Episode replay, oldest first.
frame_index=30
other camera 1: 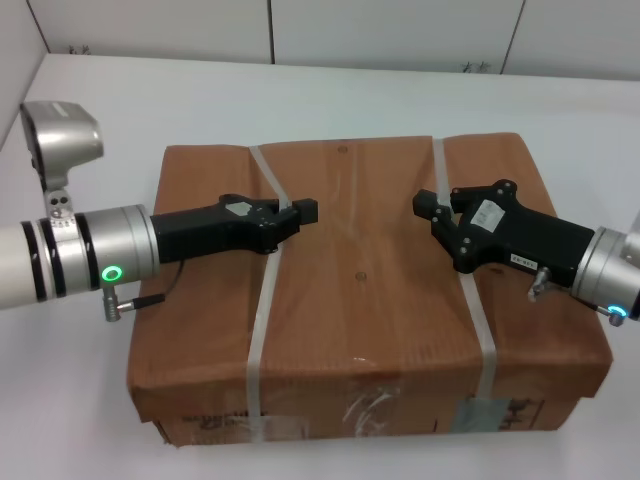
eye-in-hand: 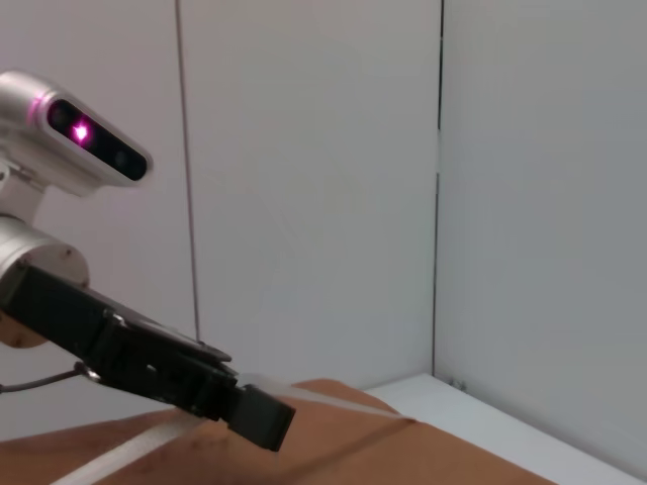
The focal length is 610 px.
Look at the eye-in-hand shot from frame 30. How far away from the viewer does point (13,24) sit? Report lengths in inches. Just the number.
23.6
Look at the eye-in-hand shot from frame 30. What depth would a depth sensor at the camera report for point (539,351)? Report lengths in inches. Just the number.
31.8
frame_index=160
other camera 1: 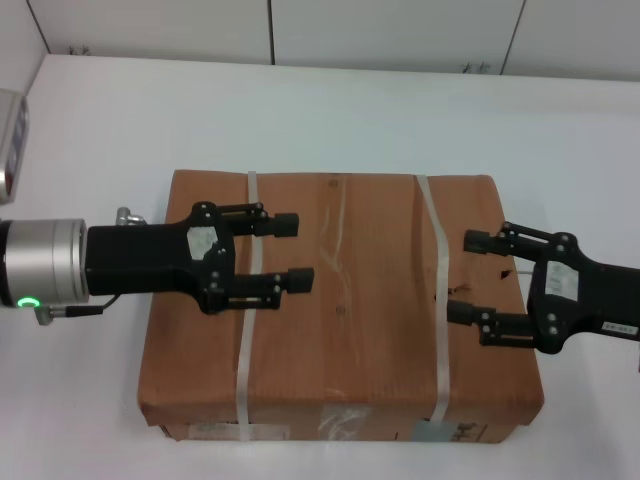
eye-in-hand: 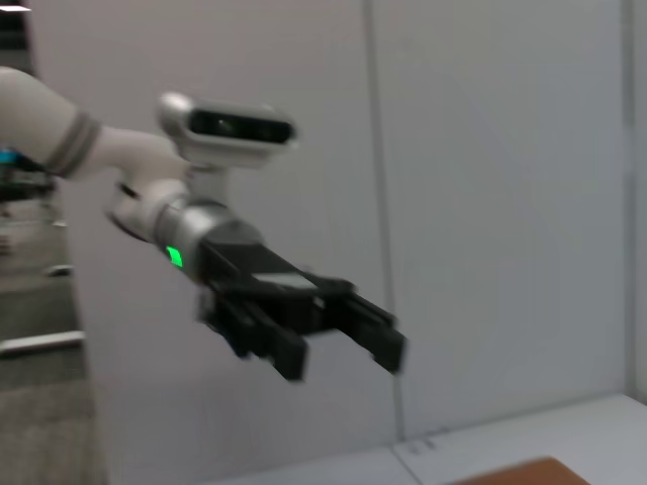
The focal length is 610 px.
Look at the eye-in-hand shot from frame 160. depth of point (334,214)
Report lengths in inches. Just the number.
31.6
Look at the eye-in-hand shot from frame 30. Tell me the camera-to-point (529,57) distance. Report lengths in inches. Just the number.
30.5
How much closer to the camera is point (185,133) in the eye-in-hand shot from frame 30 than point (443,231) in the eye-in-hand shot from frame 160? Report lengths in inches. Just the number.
5.5
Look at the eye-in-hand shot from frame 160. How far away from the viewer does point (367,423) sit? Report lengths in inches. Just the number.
34.1
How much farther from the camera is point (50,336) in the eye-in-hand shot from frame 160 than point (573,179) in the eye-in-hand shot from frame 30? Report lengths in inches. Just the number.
77.0
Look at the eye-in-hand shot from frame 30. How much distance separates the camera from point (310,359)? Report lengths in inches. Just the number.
34.4
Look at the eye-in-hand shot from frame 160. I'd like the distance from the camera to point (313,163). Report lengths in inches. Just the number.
30.7
